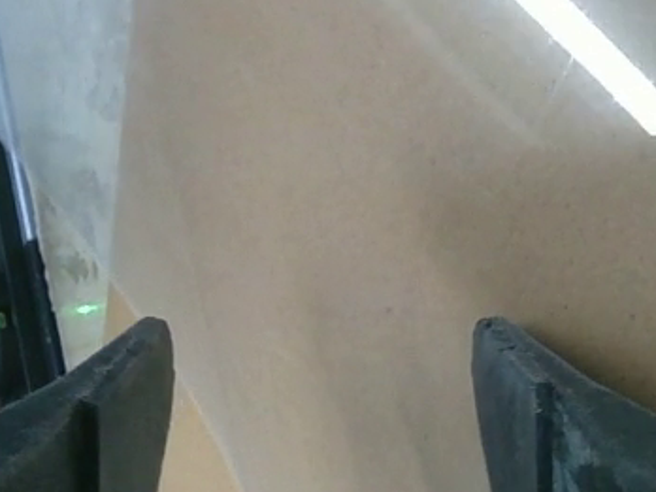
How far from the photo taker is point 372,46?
0.585 feet

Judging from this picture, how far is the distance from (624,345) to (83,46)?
24.8 cm

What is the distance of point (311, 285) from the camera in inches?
8.03

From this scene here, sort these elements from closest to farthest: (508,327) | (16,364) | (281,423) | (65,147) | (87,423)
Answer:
(87,423)
(508,327)
(281,423)
(65,147)
(16,364)

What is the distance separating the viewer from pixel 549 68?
142 mm

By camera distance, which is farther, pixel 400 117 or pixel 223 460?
pixel 223 460

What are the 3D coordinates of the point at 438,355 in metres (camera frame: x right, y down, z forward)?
(0.023, 0.023, 0.170)

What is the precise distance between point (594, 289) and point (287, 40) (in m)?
0.104

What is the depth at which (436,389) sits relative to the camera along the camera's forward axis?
171 millimetres

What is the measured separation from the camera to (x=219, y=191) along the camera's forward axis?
0.778ft

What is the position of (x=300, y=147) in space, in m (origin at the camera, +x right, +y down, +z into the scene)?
(-0.007, -0.024, 0.204)

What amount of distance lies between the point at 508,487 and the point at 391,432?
0.212ft

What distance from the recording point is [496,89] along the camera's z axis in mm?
152

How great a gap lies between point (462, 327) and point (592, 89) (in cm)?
5.4

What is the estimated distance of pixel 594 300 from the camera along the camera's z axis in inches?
5.44

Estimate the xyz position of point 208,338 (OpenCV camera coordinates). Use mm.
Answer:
(-36, 28, 249)

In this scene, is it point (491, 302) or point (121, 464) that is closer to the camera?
point (121, 464)

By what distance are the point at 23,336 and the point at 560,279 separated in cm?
29.3

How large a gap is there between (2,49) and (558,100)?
335mm

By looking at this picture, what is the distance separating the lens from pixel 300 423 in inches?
8.38

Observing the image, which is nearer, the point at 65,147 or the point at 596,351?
the point at 596,351

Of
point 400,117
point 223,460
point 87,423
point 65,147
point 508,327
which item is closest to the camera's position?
point 87,423

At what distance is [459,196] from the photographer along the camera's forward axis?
0.530 ft
